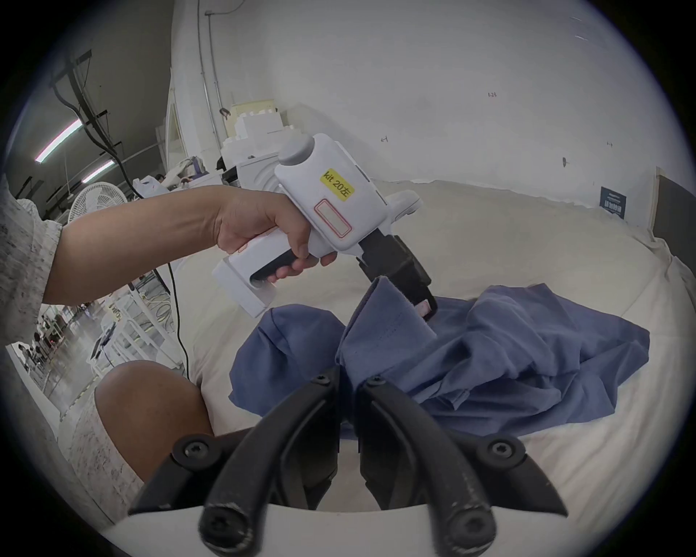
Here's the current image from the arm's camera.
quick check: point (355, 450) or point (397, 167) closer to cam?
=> Of point (355, 450) and point (397, 167), the shallower in depth is point (355, 450).
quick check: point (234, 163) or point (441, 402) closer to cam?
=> Of point (234, 163) and point (441, 402), the shallower in depth is point (441, 402).
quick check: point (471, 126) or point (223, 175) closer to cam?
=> Of point (471, 126) and point (223, 175), the shallower in depth is point (471, 126).
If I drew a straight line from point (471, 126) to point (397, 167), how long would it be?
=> The vector from point (471, 126) to point (397, 167) has a length of 495 mm.
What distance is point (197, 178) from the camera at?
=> Measured from the camera, point (197, 178) is 828 mm away.
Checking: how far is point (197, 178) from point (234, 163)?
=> The segment joining point (197, 178) and point (234, 163) has a length of 264 mm.
